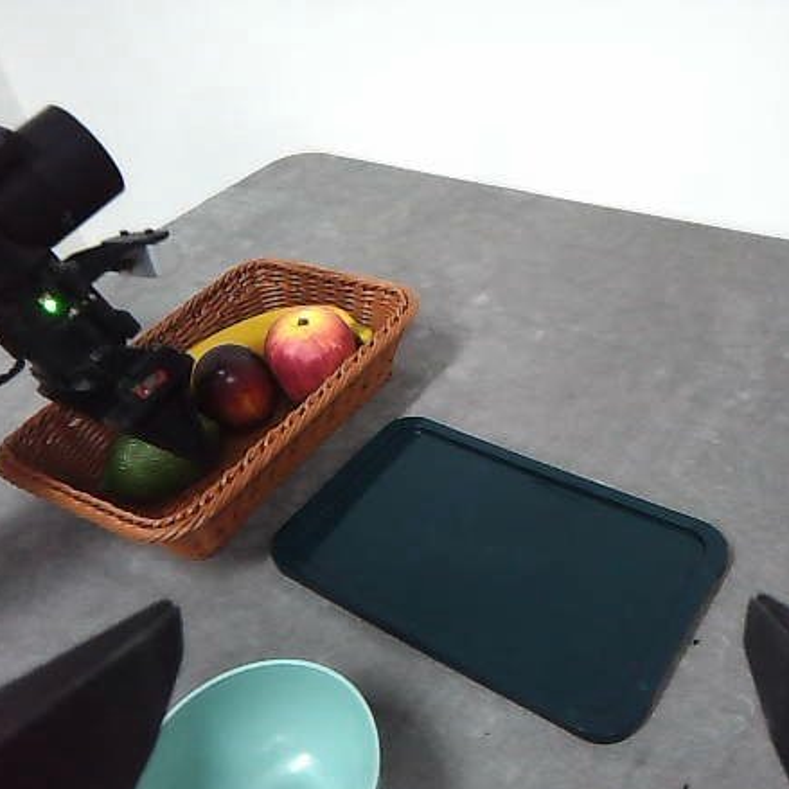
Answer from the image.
- the red-orange apple seen at (308, 340) width estimate: 6 cm
- the brown wicker basket depth from viewpoint: 59 cm
- the brown wicker basket seen at (56, 453) to the banana seen at (252, 331) dist: 17 cm
